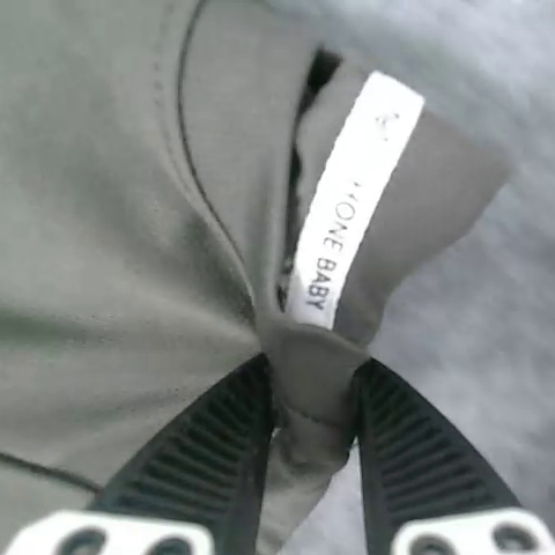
**Question:** The white neck label at [339, 197] is how far from the camera, in cm? A rough figure will do. Digits only.
**Answer:** 11

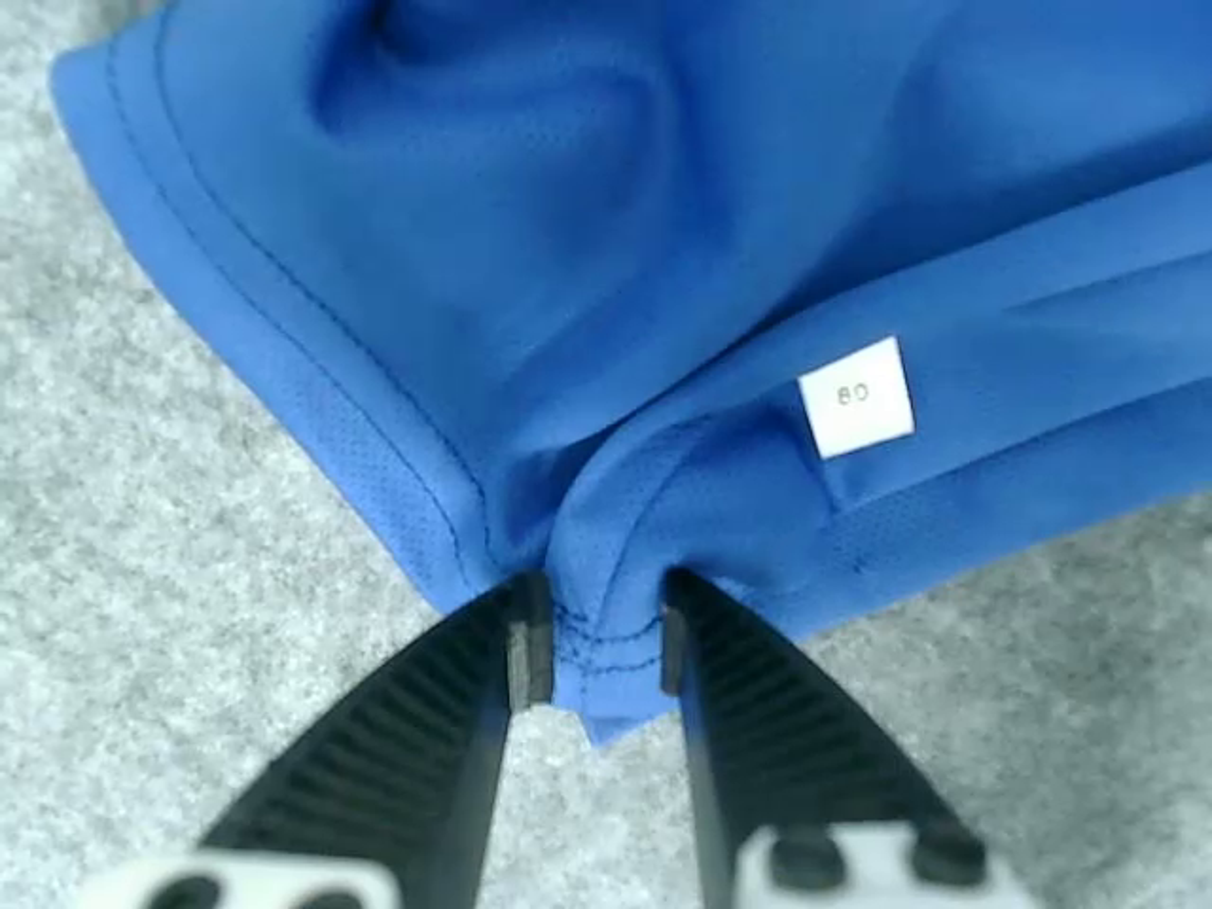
**Question:** The white tag at [853, 398] is how far from the camera, in cm? A rough figure will do. Digits only.
**Answer:** 13

